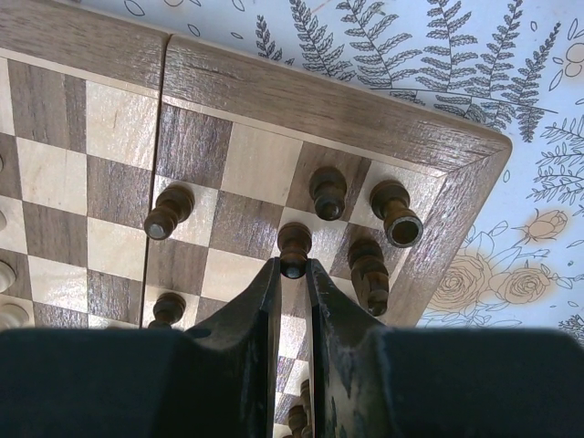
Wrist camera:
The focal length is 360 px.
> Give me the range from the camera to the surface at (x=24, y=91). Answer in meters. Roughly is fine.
0.14 meters.
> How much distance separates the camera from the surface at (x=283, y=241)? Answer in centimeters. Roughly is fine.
16 centimeters.
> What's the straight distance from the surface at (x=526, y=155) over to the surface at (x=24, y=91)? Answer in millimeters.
222 millimeters.
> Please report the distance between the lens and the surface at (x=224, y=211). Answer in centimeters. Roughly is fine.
16 centimeters.
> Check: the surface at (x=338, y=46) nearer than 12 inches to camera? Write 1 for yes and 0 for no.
1
